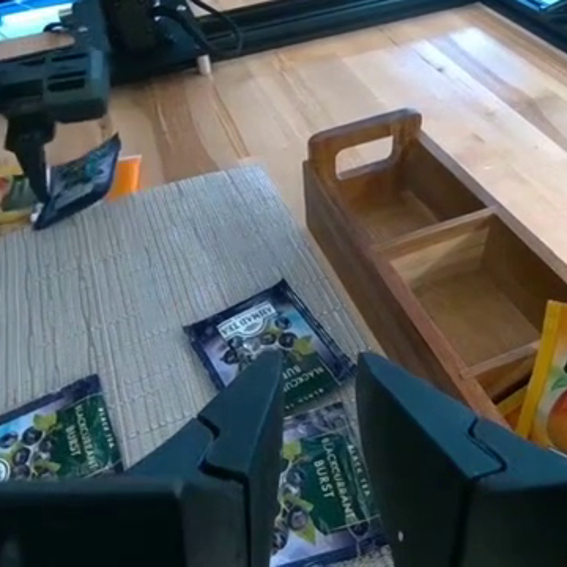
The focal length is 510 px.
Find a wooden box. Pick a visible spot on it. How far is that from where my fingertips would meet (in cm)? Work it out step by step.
Where the fingertips would meet: at (329, 372), depth ~ 10.9 cm
Wooden box: at (449, 282), depth ~ 27.2 cm
Forward = object depth - fingertip depth = 27.2 - 10.9 = 16.3 cm
Right of the fingertips ~ 8.0 cm
Down from the fingertips ~ -2.0 cm
Distance = sqrt(forward**2 + right**2 + down**2) = sqrt(16.3**2 + 8.0**2 + (-2.0)**2) = 18.3 cm
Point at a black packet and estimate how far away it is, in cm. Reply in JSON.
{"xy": [51, 440], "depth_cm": 24.6}
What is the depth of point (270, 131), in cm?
41.5
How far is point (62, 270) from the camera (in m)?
0.326
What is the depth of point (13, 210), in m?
0.372
